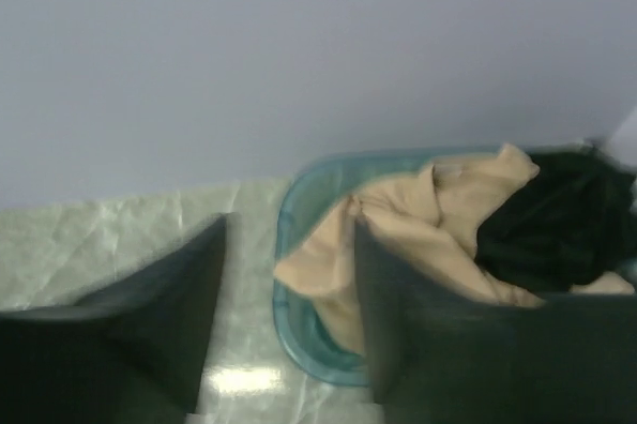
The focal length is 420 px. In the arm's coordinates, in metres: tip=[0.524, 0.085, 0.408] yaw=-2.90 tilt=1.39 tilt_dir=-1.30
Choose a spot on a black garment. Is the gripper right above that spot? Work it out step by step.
Black garment: at (564, 229)
Where the gripper would land: (354, 350)
Gap right in the image: about 0.213 m
Gap up in the image: about 0.093 m
Image right, in the arm's axes = (cos(yaw), sin(yaw)) = (cos(-2.90), sin(-2.90)) = (-0.971, -0.239)
Image up, in the arm's axes = (-sin(yaw), cos(yaw)) = (0.239, -0.971)
Move = gap right * image right + gap up * image up = 0.213 * (-0.971, -0.239) + 0.093 * (0.239, -0.971) = (-0.185, -0.141) m
Goal = tip + move = (0.524, 0.085) + (-0.185, -0.141) = (0.339, -0.056) m
Length of the move = sqrt((-0.185)^2 + (-0.141)^2) = 0.233 m
Lined up (within 0.02 m)? 0.233 >= 0.02, so no
